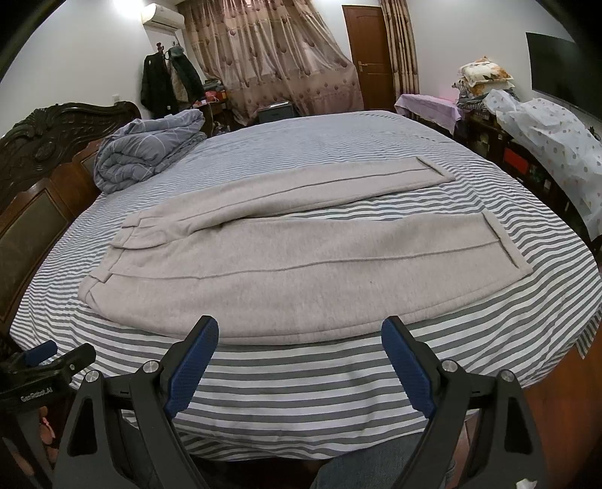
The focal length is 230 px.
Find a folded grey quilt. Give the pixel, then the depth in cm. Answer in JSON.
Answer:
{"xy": [147, 151], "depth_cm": 85.0}

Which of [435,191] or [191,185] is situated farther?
[191,185]

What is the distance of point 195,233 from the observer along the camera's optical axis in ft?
1.345

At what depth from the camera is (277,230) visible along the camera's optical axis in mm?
379

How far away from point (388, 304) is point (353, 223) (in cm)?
15.6

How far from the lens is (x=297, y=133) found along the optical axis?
92.0 centimetres

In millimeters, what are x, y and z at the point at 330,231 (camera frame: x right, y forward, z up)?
(50, 356, 36)

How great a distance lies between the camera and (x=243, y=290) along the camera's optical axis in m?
0.298

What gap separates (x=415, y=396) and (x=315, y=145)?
2.631 feet

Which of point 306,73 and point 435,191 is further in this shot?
point 306,73

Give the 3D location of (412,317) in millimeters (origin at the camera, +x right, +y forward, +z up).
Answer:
(128, 233, -72)

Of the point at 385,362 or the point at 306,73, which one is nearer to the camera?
the point at 385,362

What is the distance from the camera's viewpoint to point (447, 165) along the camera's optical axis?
506 millimetres

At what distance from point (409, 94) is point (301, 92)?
1520 millimetres

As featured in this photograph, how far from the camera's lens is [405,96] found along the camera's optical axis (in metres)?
2.080

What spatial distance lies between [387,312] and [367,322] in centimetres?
2.7

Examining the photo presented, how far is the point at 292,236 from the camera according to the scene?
36.2 centimetres

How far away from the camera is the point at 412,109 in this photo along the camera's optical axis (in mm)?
2070

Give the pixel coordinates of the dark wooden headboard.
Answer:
[41, 151]
